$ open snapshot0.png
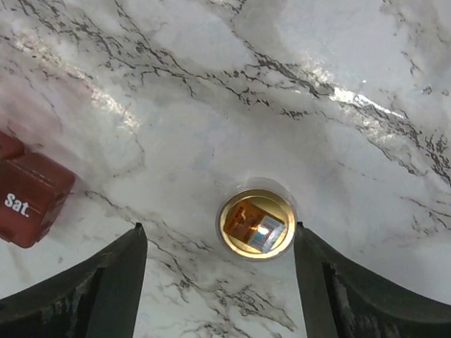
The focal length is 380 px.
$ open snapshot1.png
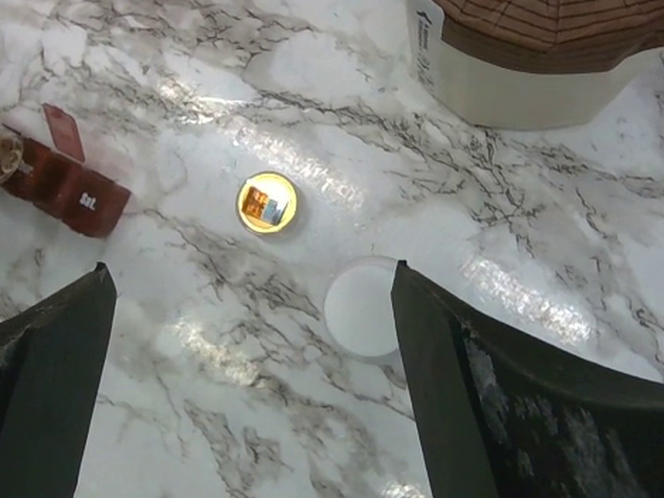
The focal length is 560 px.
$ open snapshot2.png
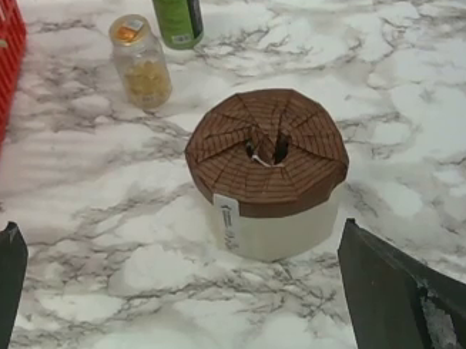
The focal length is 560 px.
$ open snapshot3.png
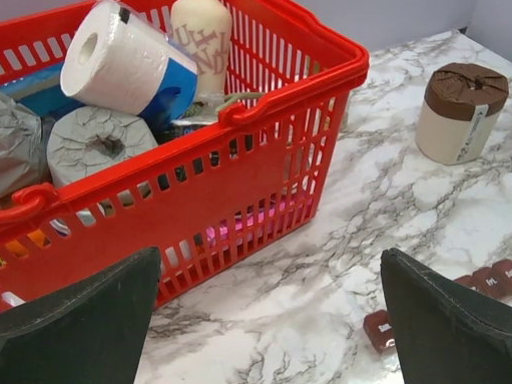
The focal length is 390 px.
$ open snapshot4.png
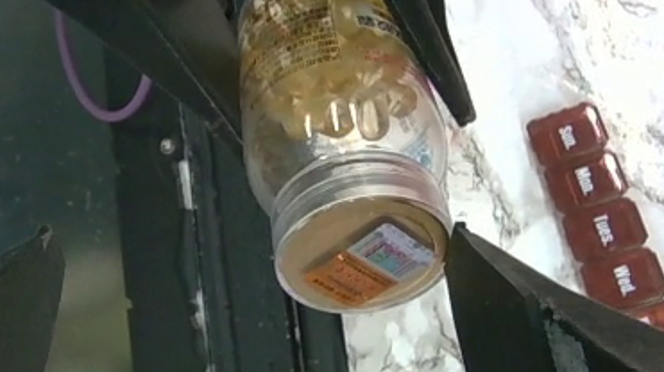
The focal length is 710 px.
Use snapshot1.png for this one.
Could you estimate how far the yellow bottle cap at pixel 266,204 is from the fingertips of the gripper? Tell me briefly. approx 18.5 cm
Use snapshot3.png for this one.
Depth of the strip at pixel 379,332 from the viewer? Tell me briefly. I'd estimate 41.1 cm.
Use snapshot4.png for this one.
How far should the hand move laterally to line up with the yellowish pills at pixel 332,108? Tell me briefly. Estimate: 1.7 cm to the right.
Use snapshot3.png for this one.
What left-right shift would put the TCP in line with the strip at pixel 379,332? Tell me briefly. Roughly 10.4 cm to the right.
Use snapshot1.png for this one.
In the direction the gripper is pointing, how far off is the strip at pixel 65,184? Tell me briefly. Around 16.9 cm to go.
